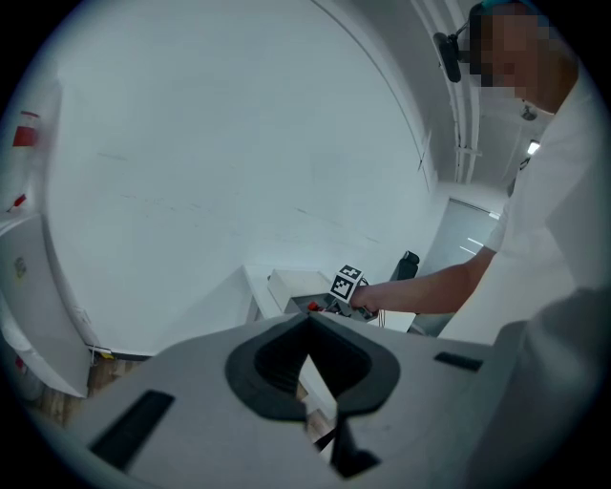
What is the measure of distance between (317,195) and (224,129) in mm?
458

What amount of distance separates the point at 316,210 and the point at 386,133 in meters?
0.733

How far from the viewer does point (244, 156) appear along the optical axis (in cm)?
42.3

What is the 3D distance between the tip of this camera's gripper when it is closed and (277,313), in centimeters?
35.7

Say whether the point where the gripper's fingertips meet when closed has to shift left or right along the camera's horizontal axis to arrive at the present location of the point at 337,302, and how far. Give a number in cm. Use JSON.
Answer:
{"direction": "right", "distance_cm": 7.6}

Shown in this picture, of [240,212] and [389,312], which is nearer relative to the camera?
[240,212]

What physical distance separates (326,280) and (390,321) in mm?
375

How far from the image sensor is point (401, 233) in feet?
4.931

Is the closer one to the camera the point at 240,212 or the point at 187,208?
the point at 187,208

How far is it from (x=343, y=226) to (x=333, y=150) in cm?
43.1

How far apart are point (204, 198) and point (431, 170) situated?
2.419m

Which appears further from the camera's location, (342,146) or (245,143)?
(342,146)

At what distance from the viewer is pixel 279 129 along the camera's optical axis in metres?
0.441

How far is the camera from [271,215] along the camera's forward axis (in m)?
0.575

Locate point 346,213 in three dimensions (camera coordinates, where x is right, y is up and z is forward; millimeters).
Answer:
(231, 178, 821)

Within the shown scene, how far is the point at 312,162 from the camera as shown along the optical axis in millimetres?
573

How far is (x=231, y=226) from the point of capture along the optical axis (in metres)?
0.500

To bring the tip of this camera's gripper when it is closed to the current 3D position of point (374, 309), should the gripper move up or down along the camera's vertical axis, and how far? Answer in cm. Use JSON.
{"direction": "down", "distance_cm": 12.1}

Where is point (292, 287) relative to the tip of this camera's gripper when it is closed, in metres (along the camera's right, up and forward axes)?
(-0.054, -0.090, 0.344)

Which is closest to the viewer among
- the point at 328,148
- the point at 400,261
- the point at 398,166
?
the point at 328,148

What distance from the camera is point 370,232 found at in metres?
1.068

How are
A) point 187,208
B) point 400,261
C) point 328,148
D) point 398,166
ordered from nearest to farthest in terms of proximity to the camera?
1. point 187,208
2. point 328,148
3. point 398,166
4. point 400,261

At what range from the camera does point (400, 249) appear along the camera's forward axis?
1724 millimetres

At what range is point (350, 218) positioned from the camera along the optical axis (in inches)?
33.95

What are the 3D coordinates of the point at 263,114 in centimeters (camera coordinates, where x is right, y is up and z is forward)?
(-14.8, 44.9, 38.7)

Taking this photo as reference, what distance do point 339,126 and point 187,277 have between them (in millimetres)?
926

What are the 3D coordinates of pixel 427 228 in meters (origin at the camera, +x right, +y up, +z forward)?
(2.012, 0.251, 1.993)
